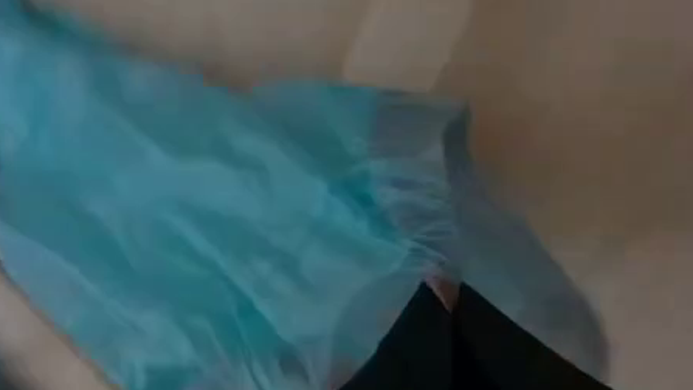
1. For the point at (x=250, y=335) and the point at (x=558, y=152), which is farther from the camera?
The point at (x=250, y=335).
2. For the point at (x=599, y=336) and the point at (x=210, y=259), which is farther from the camera?
The point at (x=210, y=259).
3. For the point at (x=662, y=183) and the point at (x=222, y=231), which is farther from the camera?
The point at (x=222, y=231).
4. I'm wondering how far the point at (x=558, y=152) is from the point at (x=662, y=183).
About 3.6 cm.
